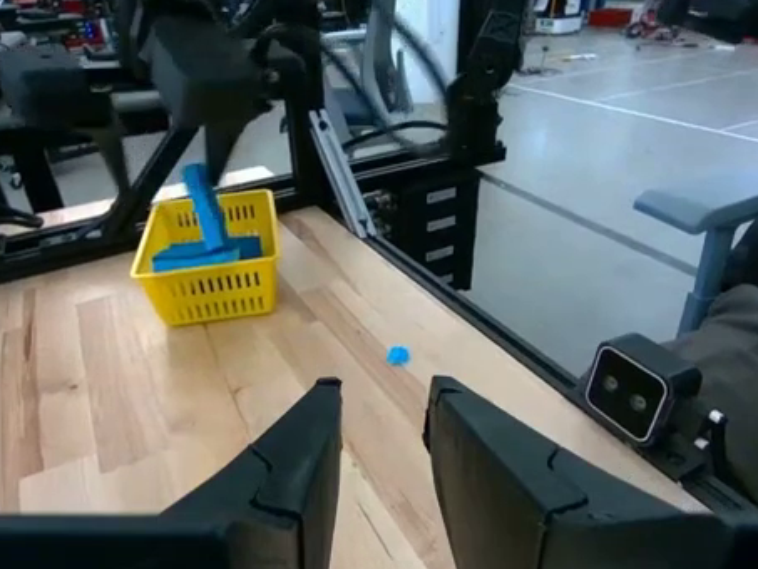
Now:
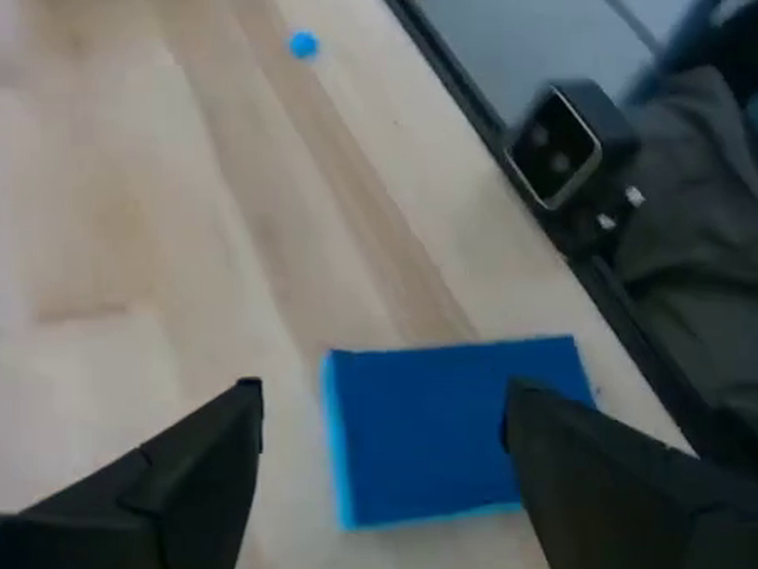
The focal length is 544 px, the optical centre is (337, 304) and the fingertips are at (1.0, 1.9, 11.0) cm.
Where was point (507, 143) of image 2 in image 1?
[583, 392]
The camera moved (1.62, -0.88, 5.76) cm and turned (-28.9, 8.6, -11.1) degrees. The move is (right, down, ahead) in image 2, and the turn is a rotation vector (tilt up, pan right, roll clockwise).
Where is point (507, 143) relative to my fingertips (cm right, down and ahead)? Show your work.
Same point in image 1: (583, 392)
Lens distortion: small, but there's too little parallax to triangulate reliably
Depth by eye ≈ 27.2 cm
Right of the camera = (x - centre x) × depth / focal length = (507 - 337) × 27.2 / 544 = 8.5 cm
Down from the camera = (y - centre y) × depth / focal length = (143 - 304) × 27.2 / 544 = -8.0 cm
Offset = (right, down, depth) - fingertips = (8.5, -8.0, 27.2) - (1.0, 1.9, 11.0) = (7.5, -9.9, 16.2) cm
Between the fingers? no
